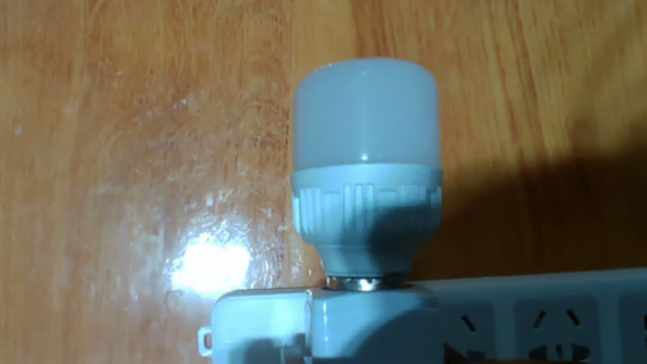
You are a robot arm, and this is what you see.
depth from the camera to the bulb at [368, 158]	18 cm
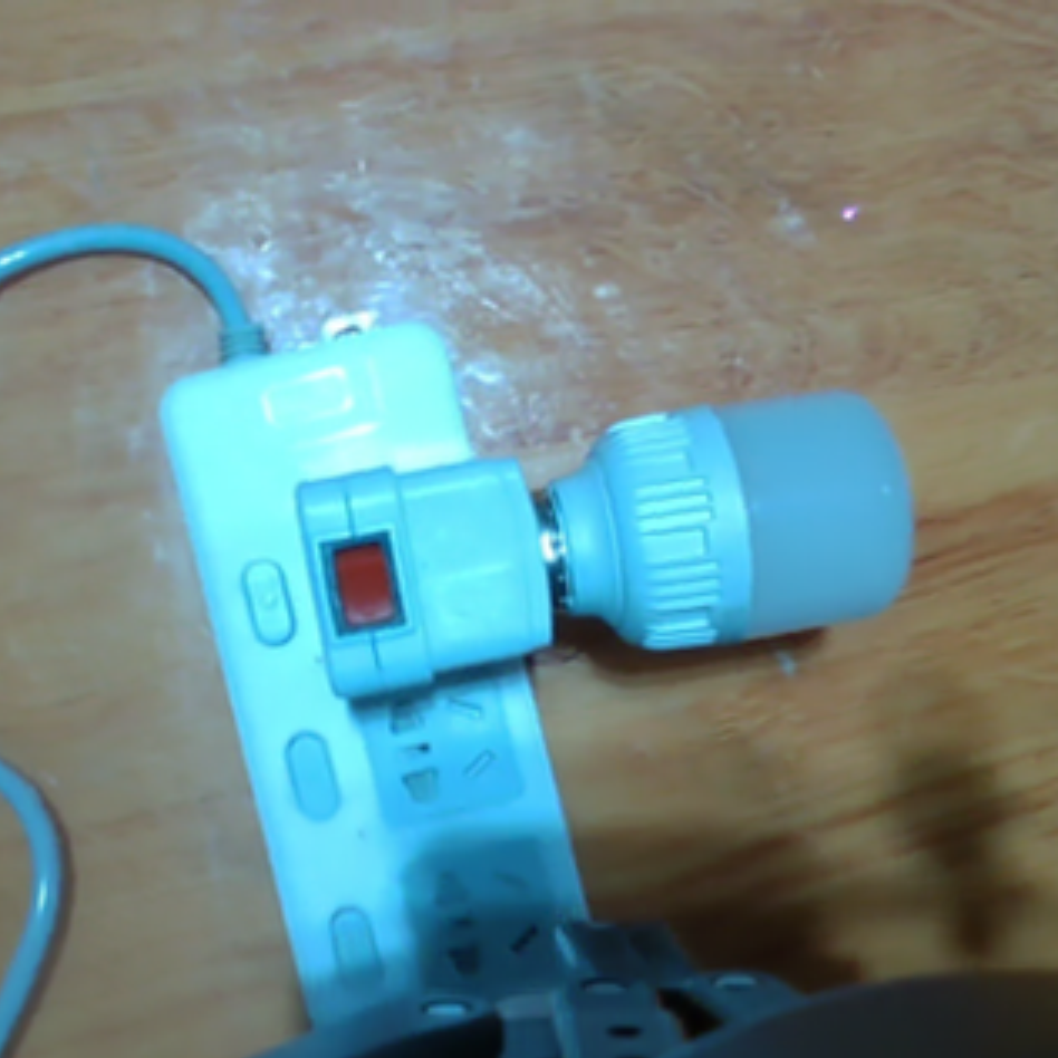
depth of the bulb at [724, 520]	29 cm
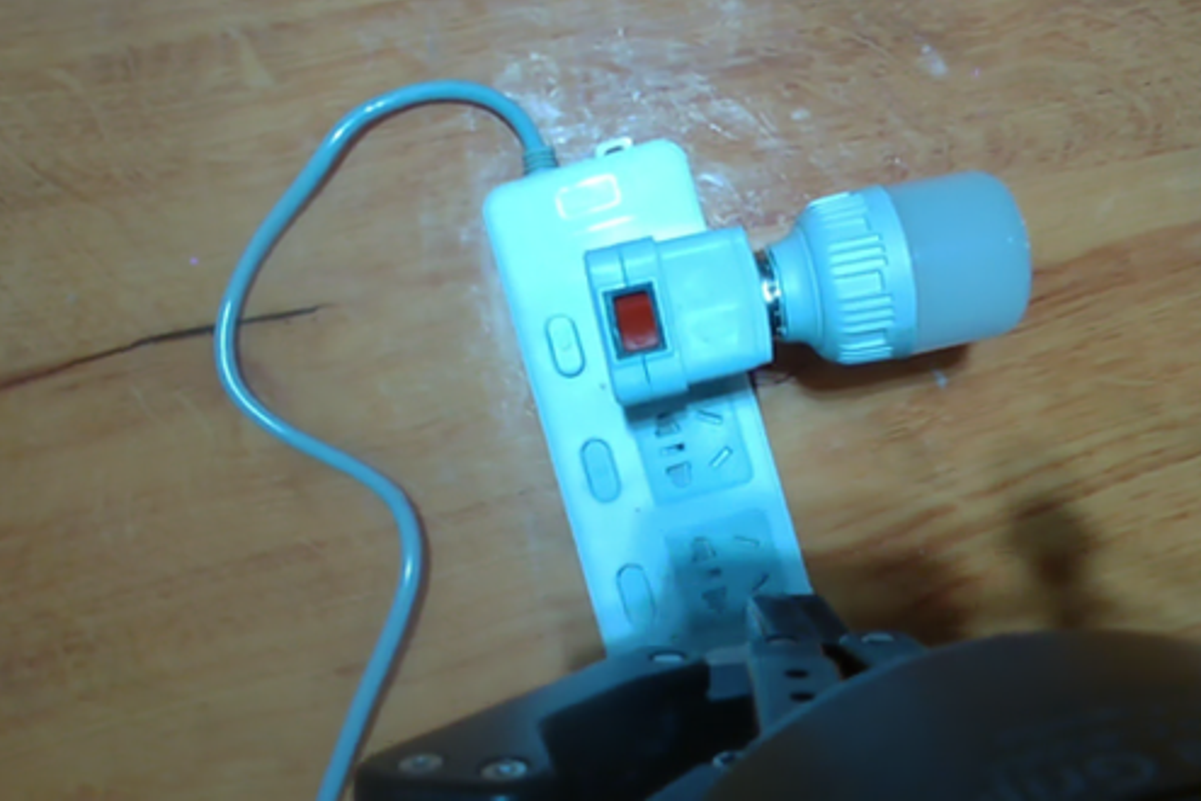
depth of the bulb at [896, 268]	29 cm
